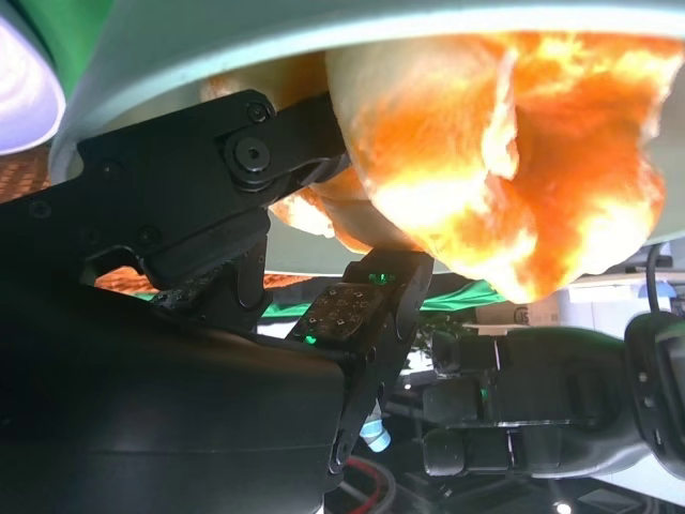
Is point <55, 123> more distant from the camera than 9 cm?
Yes
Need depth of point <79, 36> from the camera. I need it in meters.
~0.159 m
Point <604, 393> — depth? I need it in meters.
~0.179 m
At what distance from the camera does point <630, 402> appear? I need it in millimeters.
~173 mm
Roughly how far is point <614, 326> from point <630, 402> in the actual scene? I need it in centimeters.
~228.6 cm
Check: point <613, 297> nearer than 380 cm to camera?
Yes
